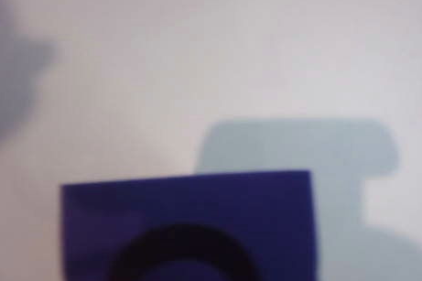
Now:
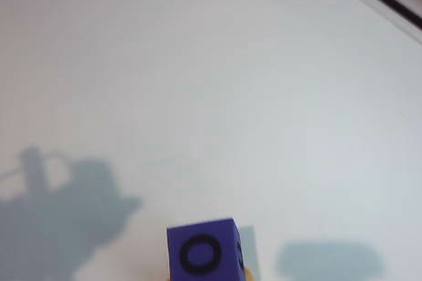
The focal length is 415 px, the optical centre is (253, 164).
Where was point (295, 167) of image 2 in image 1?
[405, 28]
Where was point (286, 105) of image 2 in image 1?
out of view
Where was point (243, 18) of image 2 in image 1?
out of view
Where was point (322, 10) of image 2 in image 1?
out of view
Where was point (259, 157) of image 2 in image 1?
out of view
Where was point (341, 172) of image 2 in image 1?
out of view
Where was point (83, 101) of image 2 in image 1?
out of view
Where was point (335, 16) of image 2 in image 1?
out of view
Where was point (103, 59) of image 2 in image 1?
out of view
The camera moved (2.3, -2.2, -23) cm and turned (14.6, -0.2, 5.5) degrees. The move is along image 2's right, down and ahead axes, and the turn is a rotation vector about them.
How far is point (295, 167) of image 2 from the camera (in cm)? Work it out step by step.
In image 1: (405, 28)
Lens distortion: small
Without the rotation = (405, 28) rotated by (-14.6, 0.2, -5.5) degrees = (391, 125)
Disparity in x = 391 - 295 = 96 px
Pixels from centre = 391 - 253 = 138 px
Depth = (focal length · move right - pixels from centre · move ahead) / disparity = (415 · 2.3 - 138 · (-23)) / 96 = (954.5 - (-3174)) / 96 = 4128.5 / 96 = 43.0 cm
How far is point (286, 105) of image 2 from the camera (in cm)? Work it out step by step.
In image 1: out of view, so can't triangulate
Estimated depth ≈ 45.9 cm
